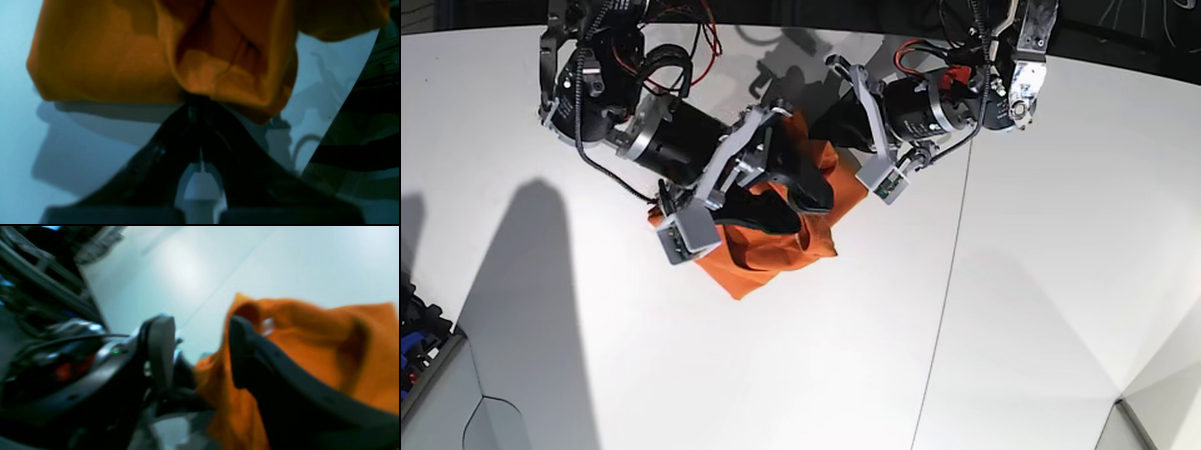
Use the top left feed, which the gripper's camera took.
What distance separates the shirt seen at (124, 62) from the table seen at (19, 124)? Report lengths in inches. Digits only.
2.6
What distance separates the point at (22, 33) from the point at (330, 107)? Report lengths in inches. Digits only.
9.9
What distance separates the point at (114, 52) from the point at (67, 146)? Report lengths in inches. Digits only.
2.4
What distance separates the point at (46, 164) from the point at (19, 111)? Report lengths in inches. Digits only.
1.3
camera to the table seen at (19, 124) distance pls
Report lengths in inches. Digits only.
3.6
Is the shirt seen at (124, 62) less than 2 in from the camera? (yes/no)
No
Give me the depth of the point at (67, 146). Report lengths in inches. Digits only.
3.8
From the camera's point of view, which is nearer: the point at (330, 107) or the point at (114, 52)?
point at (114, 52)
